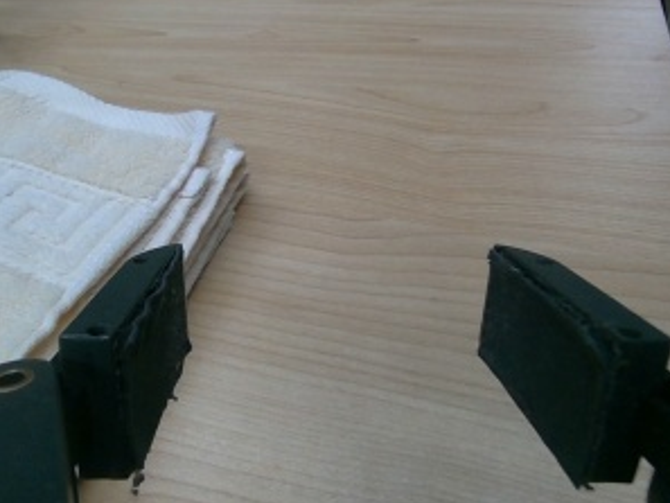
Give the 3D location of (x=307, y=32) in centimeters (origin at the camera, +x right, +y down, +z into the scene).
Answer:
(-1.8, -14.4, 31.9)

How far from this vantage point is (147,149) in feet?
0.624

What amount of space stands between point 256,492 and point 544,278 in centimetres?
10.5

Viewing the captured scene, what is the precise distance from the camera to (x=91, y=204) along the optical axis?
0.171 meters

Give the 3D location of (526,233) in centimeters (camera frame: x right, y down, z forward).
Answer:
(7.5, -0.7, 20.0)

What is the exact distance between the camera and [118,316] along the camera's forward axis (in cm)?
6.8

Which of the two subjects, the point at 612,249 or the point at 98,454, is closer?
the point at 98,454

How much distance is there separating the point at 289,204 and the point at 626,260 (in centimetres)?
13.2

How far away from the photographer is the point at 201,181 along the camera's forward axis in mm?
184

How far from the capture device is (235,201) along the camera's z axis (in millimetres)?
207

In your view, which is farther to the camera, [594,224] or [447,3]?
[447,3]

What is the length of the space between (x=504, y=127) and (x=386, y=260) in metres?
0.100

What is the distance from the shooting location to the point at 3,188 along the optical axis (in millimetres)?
173

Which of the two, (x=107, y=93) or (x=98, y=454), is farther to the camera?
(x=107, y=93)

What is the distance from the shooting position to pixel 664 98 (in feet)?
0.816

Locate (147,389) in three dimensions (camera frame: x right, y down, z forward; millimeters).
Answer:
(-28, 21, 72)

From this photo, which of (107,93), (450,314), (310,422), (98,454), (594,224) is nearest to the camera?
(98,454)

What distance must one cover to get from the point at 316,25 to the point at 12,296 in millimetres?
260

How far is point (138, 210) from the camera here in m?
0.169

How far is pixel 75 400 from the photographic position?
64 millimetres

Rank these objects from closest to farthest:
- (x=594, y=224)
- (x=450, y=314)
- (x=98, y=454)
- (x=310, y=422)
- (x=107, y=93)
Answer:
(x=98, y=454) < (x=310, y=422) < (x=450, y=314) < (x=594, y=224) < (x=107, y=93)
